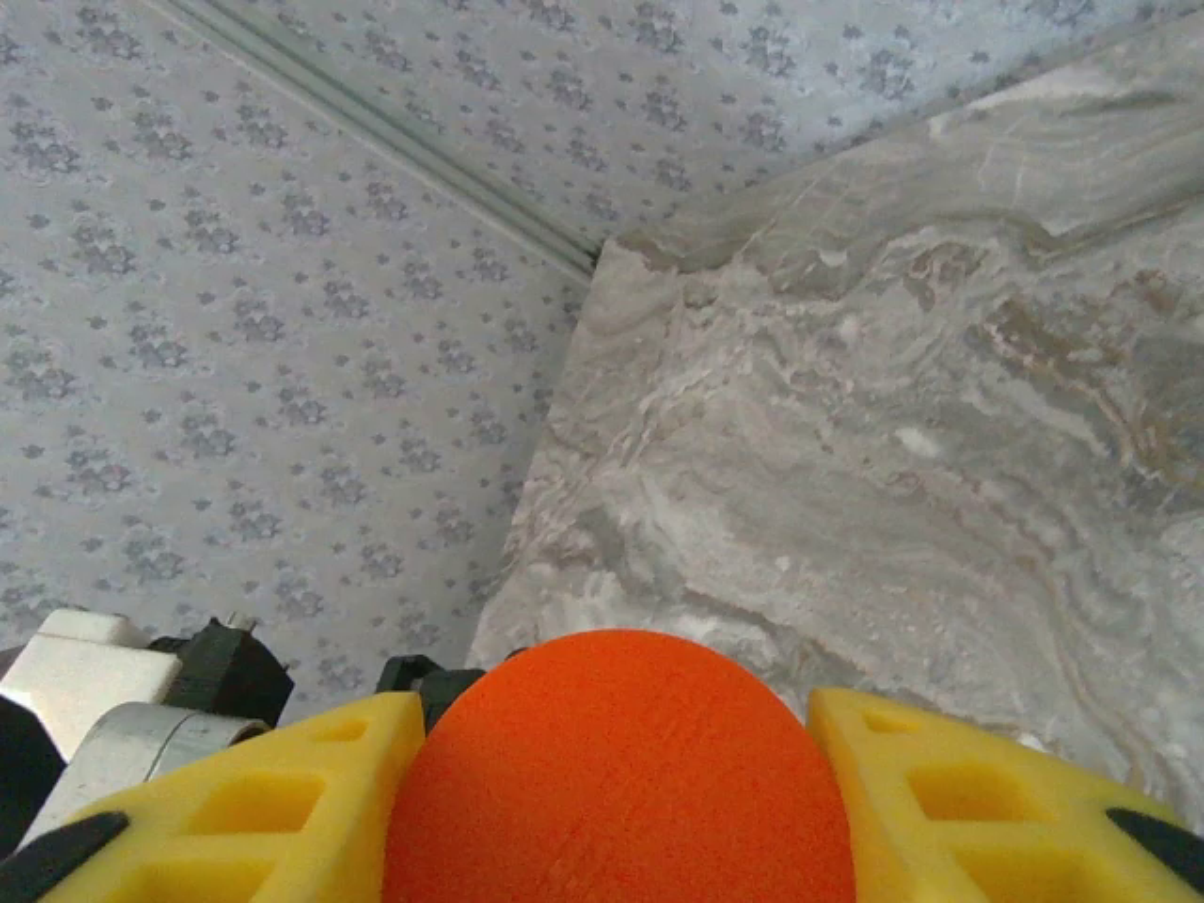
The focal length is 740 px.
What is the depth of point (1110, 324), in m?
0.38
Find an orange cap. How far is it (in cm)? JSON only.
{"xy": [616, 766], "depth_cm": 7.8}
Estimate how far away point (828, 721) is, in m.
0.09
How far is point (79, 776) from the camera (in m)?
0.11
